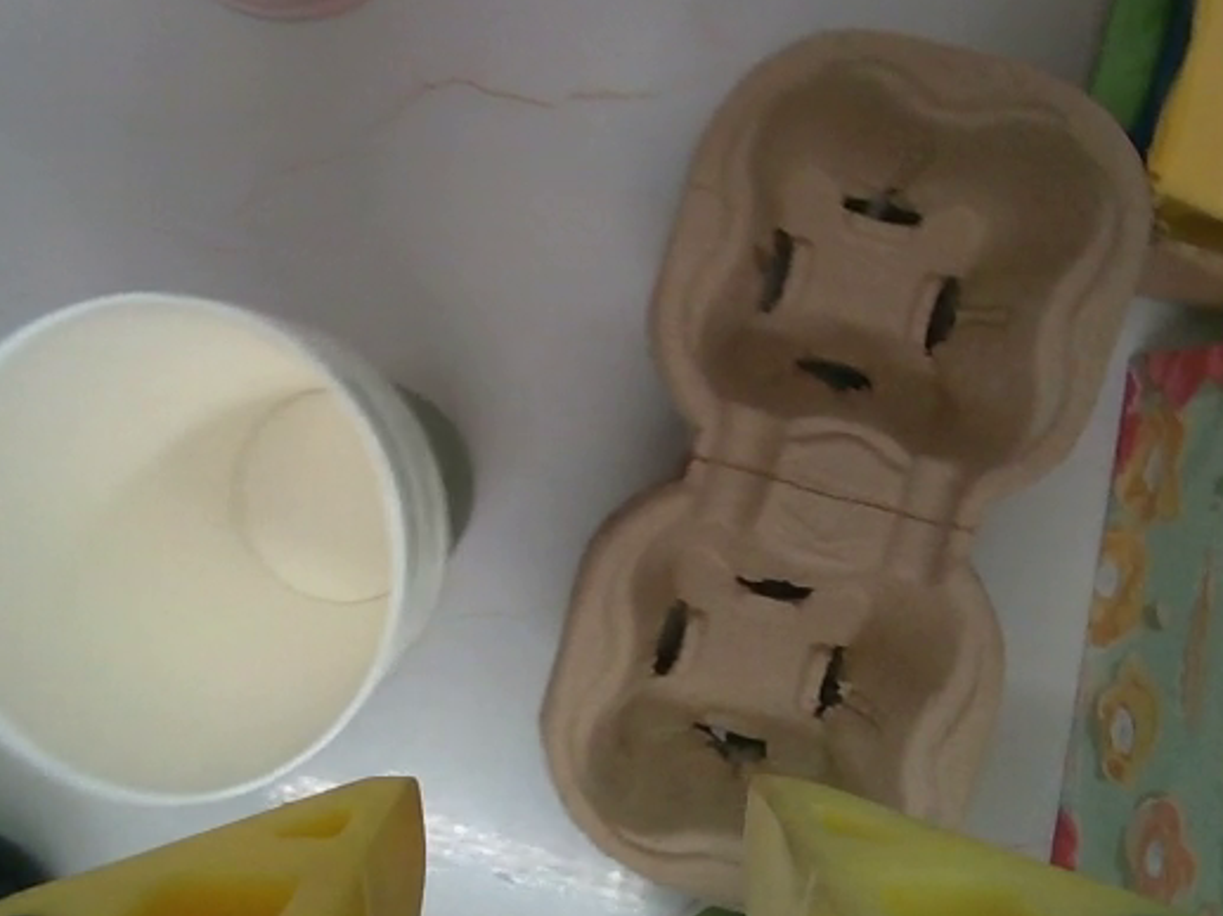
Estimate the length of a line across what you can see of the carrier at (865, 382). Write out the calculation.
Actual size ≈ 21.2 cm
Opposite edges: (701, 897), (972, 52)
Apparent size = √((972 - 701)² + (897 - 52)²) = 887 px
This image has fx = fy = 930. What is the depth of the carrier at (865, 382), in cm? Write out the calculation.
Distance from the camera = focal length × actual size / apparent size = 930 × 21.2 / 887 = 22.2 cm
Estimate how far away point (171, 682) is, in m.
0.192
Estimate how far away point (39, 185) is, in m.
0.297
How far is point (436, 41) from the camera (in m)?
0.285
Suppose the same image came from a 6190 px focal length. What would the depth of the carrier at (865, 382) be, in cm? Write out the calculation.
Distance from the camera = focal length × actual size / apparent size = 6190 × 21.2 / 887 = 147.9 cm
